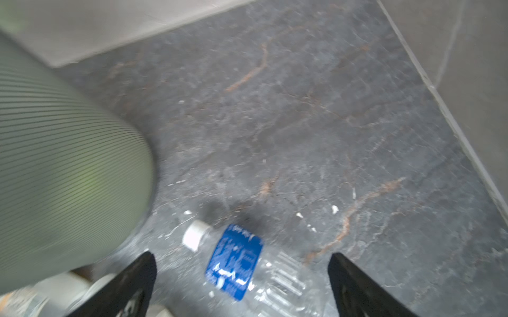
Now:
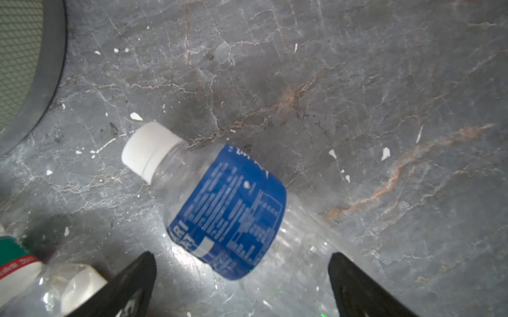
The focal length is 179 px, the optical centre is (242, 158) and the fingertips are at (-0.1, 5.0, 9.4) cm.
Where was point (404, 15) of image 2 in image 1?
[320, 132]
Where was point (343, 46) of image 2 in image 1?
[289, 154]
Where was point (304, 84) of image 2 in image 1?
[272, 178]
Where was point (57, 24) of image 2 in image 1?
[155, 177]
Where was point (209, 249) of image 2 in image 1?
[222, 284]
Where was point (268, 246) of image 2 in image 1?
[249, 278]
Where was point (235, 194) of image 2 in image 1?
[230, 253]
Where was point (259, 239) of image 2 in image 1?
[244, 275]
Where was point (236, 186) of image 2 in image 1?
[231, 249]
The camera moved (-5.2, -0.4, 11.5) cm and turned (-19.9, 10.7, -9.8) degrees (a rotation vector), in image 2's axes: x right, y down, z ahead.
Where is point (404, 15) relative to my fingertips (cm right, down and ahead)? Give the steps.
In image 1: (320, 132)
Lens distortion: small
With the camera's turn undone = (320, 132) rotated by (19.9, -10.7, 9.8) degrees = (297, 79)
Shift in x = 297 - 404 = -107 px
Pixels from centre = 297 - 242 = 55 px
Depth = (focal length * move right - pixels from centre * move ahead) / shift = (179 * (-5.2) - 55 * 11.5) / (-107) = (-930.8 - 632.5) / (-107) = -1563.3 / (-107) = 14.6 cm
Right of the camera ~ 13.3 cm
Down from the camera ~ -11.0 cm
Offset = (right, down, depth) - fingertips = (13.3, -11.0, 14.6) - (-0.1, 5.0, 9.4) = (13.4, -16.0, 5.2) cm
Between the fingers? no
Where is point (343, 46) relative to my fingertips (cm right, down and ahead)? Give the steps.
In image 1: (289, 154)
Lens distortion: small
With the camera's turn undone = (289, 154) rotated by (19.9, -10.7, 9.8) degrees = (262, 96)
Shift in x = 262 - 343 = -81 px
Pixels from centre = 262 - 242 = 20 px
Depth = (focal length * move right - pixels from centre * move ahead) / shift = (179 * (-5.2) - 20 * 11.5) / (-81) = (-930.8 - 230) / (-81) = -1160.8 / (-81) = 14.3 cm
Right of the camera ~ 8.1 cm
Down from the camera ~ -8.5 cm
Offset = (right, down, depth) - fingertips = (8.1, -8.5, 14.3) - (-0.1, 5.0, 9.4) = (8.2, -13.5, 4.9) cm
Between the fingers? no
